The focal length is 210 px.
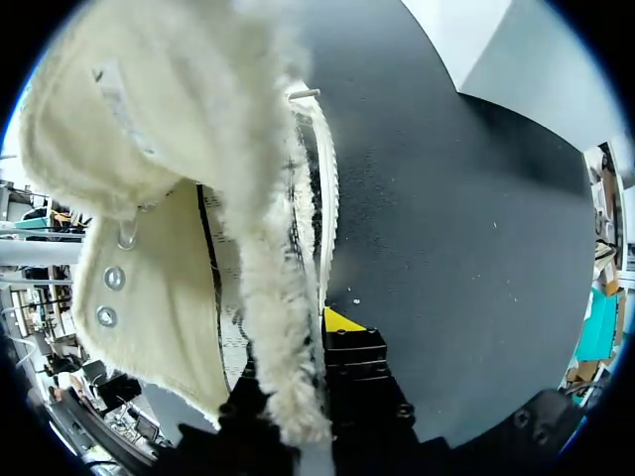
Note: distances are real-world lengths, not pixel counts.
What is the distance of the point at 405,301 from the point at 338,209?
0.07m

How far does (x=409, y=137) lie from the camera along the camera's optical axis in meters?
0.13

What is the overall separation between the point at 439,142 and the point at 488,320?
14.3 centimetres

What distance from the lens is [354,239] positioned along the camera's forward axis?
129 mm

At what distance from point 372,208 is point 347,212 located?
16mm

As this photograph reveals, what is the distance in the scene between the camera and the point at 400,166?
0.414 feet

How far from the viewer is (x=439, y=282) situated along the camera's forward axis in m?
0.12

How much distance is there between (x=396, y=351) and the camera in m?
0.12

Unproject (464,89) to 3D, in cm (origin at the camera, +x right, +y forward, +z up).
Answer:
(12.7, 11.4, 12.9)

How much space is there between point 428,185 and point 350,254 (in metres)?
0.07

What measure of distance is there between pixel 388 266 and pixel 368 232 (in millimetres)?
25

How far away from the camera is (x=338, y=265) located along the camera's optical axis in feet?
0.42

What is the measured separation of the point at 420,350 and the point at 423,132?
15.7cm

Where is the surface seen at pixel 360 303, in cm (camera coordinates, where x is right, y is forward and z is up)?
(2.7, 12.7, -4.3)

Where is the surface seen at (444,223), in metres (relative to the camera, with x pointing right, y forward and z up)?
(0.084, 0.122, 0.009)

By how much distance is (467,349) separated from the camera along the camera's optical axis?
0.12 metres

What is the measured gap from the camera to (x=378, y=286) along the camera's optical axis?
0.415 ft

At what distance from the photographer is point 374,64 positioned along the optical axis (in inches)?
5.08
